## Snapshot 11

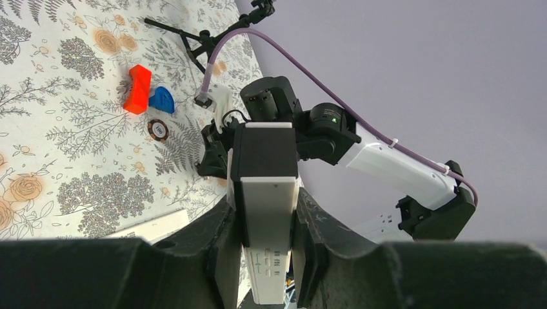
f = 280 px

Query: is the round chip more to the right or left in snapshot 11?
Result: left
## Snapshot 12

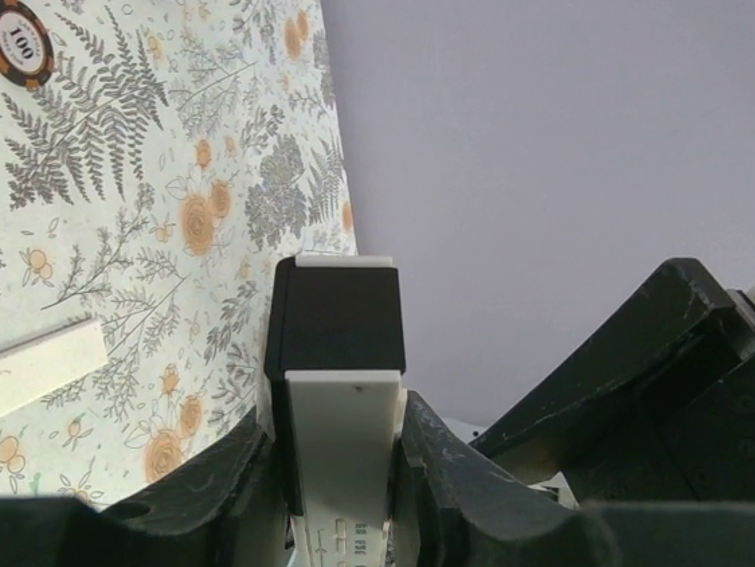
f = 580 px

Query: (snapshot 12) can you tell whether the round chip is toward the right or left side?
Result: left
